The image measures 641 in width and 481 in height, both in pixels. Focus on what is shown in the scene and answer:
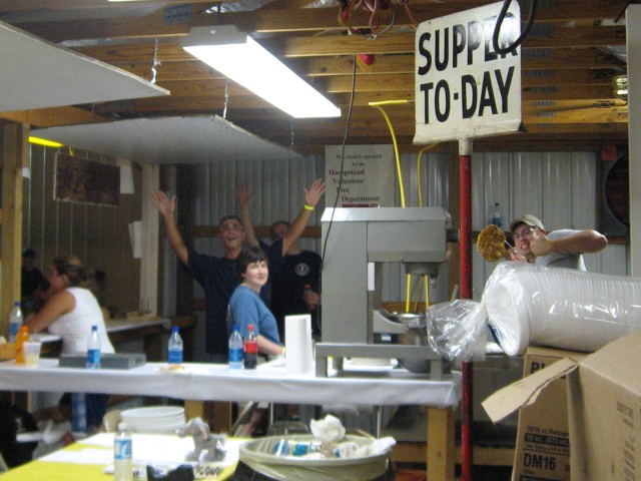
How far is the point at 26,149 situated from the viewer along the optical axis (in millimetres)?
5766

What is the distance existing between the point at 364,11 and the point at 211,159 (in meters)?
3.51

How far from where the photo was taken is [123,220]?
8.20 meters

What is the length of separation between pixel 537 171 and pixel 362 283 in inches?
190

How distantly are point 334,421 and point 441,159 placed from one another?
5930 millimetres

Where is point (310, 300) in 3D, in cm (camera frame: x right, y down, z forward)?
(-9, 57, 743)

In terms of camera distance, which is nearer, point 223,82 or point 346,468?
point 346,468

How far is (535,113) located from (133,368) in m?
4.30

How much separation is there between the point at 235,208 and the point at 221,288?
196 centimetres

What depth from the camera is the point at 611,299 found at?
7.06 ft

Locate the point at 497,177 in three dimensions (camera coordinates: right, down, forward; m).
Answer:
(1.84, -0.65, 8.16)

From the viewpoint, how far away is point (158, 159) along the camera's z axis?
7332 millimetres

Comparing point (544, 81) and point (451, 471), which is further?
point (544, 81)

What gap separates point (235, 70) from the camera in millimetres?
4184

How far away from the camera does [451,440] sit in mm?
4102

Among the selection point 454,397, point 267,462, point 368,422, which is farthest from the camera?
point 368,422

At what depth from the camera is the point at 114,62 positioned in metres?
5.32

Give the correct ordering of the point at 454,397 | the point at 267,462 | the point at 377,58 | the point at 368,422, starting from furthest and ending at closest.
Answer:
1. the point at 368,422
2. the point at 377,58
3. the point at 454,397
4. the point at 267,462

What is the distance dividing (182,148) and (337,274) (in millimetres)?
3013

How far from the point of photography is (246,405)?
5.30m

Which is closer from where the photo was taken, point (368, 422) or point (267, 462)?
point (267, 462)

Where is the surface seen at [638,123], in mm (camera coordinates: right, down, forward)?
(1247, -458, 3072)

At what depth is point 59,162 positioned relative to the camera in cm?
682
